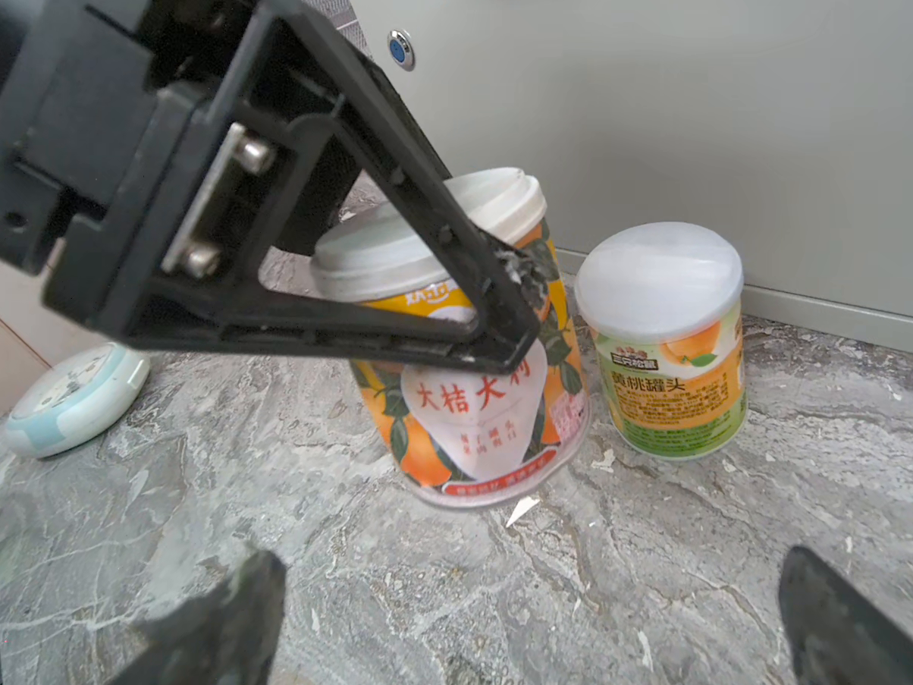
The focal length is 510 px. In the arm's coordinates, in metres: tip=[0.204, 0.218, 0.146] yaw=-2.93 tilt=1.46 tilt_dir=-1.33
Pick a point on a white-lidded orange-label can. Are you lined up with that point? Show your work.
White-lidded orange-label can: at (472, 383)
Where the gripper would land if lowered straight down: below the image
Gap right in the image: about -0.009 m
Gap up in the image: about 0.040 m
Image right, in the arm's axes = (cos(yaw), sin(yaw)) = (cos(-2.93), sin(-2.93)) = (-0.978, -0.210)
Image up, in the arm's axes = (-sin(yaw), cos(yaw)) = (0.210, -0.978)
Move = gap right * image right + gap up * image up = -0.009 * (-0.978, -0.210) + 0.040 * (0.210, -0.978) = (0.017, -0.037) m
Goal = tip + move = (0.204, 0.218) + (0.017, -0.037) = (0.221, 0.181) m
Length of the move = sqrt(0.017^2 + (-0.037)^2) = 0.041 m
Lined up (within 0.02 m)? 0.041 >= 0.02, so no
